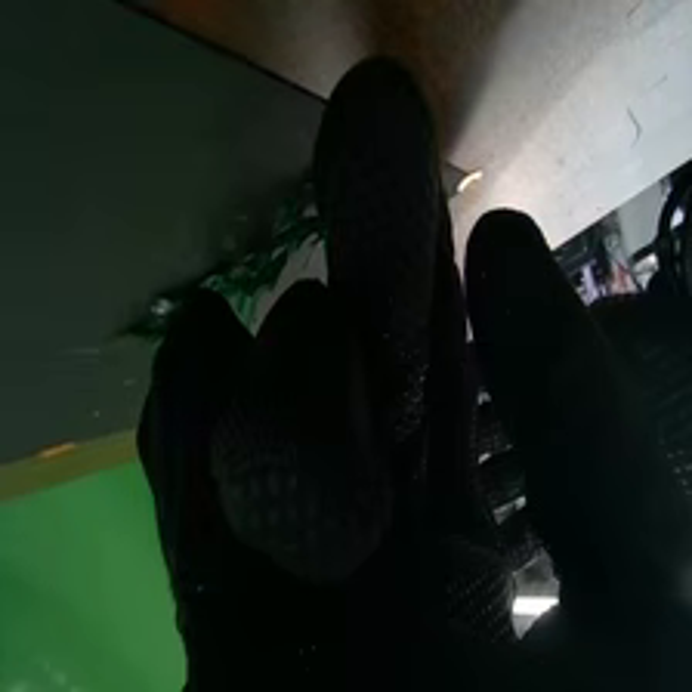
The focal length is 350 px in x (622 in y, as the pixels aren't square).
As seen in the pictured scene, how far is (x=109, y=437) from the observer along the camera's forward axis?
289mm
